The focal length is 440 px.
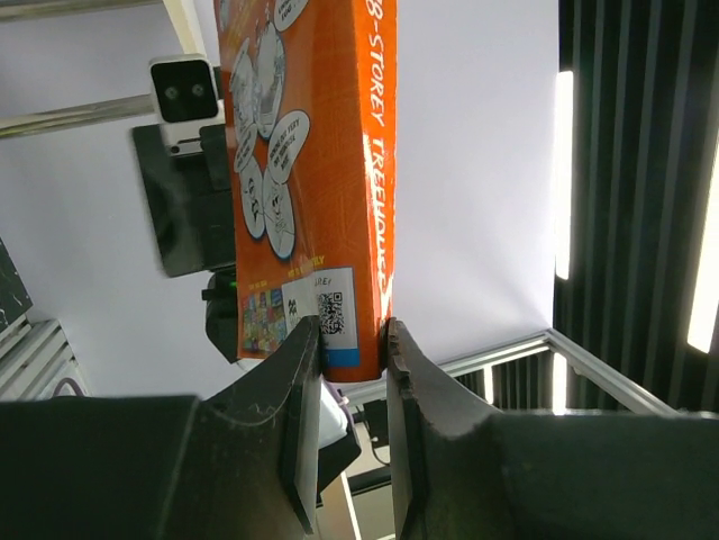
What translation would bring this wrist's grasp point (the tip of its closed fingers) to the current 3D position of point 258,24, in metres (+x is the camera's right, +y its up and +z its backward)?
(-0.037, 0.115, -0.017)

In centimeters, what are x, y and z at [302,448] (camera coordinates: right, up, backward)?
(-1.2, -3.6, -9.1)

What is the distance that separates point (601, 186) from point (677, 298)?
2.195ft

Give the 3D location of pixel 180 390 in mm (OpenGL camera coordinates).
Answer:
(-334, -215, -803)

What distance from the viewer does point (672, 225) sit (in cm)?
200.9

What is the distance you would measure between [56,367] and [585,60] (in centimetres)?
246.4

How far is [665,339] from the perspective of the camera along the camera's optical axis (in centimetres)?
220.2

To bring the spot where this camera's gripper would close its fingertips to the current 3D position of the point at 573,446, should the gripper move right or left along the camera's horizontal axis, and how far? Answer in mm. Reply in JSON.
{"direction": "right", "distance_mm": 18}

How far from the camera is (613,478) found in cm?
3.0

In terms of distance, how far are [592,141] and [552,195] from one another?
170.7 cm

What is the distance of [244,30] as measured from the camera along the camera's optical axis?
0.581 feet

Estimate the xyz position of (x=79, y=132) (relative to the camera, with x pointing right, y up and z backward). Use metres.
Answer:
(-0.412, 0.207, -0.633)

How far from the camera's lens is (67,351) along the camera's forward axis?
2.398 ft

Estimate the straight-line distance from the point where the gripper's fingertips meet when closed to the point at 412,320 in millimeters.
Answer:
738

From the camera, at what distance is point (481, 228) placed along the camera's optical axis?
0.85 m

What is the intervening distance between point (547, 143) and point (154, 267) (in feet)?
2.43

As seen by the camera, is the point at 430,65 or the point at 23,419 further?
the point at 430,65

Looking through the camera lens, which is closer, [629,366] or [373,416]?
[373,416]

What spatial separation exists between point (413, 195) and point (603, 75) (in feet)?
5.89

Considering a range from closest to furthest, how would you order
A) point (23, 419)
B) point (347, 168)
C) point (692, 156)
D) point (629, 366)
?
point (23, 419), point (347, 168), point (692, 156), point (629, 366)

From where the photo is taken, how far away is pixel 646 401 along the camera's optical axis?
2.402 ft

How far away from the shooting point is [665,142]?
6.471 ft

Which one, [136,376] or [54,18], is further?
[136,376]

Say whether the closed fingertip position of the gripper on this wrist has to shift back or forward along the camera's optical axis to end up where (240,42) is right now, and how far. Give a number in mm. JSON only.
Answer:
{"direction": "forward", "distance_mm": 32}

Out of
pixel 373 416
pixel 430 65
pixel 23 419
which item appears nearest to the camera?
pixel 23 419

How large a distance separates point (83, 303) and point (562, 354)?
0.92 m

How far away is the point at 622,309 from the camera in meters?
2.46
